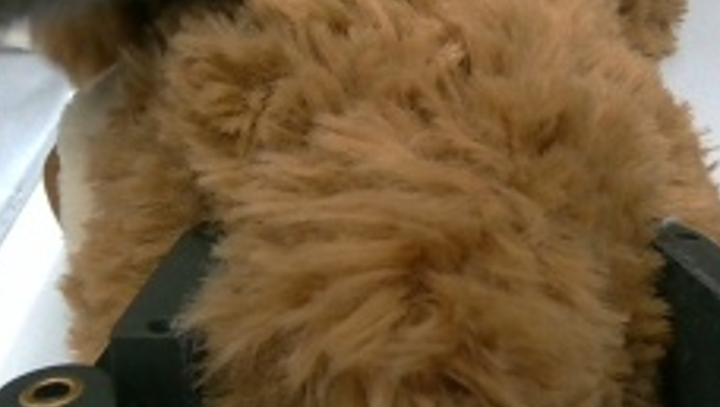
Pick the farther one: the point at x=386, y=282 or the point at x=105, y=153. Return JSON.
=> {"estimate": "point at x=105, y=153"}
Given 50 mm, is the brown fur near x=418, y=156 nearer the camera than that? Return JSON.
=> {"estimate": false}
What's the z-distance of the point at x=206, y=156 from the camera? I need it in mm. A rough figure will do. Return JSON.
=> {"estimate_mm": 84}
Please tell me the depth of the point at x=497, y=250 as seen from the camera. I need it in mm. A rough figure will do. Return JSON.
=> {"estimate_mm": 73}
